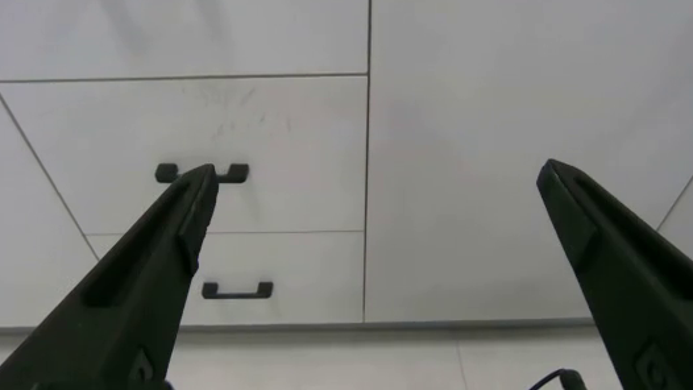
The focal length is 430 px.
Which is the far one, pixel [637, 113] or pixel [679, 216]?
A. pixel [637, 113] B. pixel [679, 216]
B
What's the z-distance of the drawers at [194, 145] from the camera?
A. 67.6 centimetres B. 48.2 centimetres C. 24.5 centimetres D. 34.4 centimetres
B
Estimate the distance between the camera and pixel [91, 8].
A. 68.4 centimetres B. 39.2 centimetres
B
